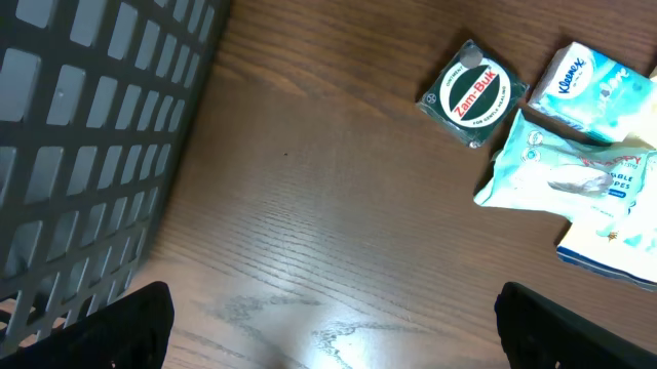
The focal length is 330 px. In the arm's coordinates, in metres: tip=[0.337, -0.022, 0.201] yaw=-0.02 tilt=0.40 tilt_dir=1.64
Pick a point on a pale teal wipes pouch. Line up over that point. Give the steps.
Pale teal wipes pouch: at (573, 179)
Spot straight below the gripper: (338, 207)
Offset right in the image ≈ 0.183 m
Offset up in the image ≈ 0.030 m
Image right, in the arm's axes = (cos(yaw), sin(yaw)) = (cos(-0.02), sin(-0.02)) = (1.000, -0.020)
Image up, in the arm's axes = (-sin(yaw), cos(yaw)) = (0.020, 1.000)
Move = offset right · image right + offset up · image up = 0.183 · (1.000, -0.020) + 0.030 · (0.020, 1.000) = (0.184, 0.026) m
Goal = tip + move = (0.337, -0.022) + (0.184, 0.026) = (0.521, 0.004) m
Distance to move = √(0.184² + 0.026²) = 0.186 m
Lined up before the move (within 0.02 m)? 0.186 ≥ 0.02, so no
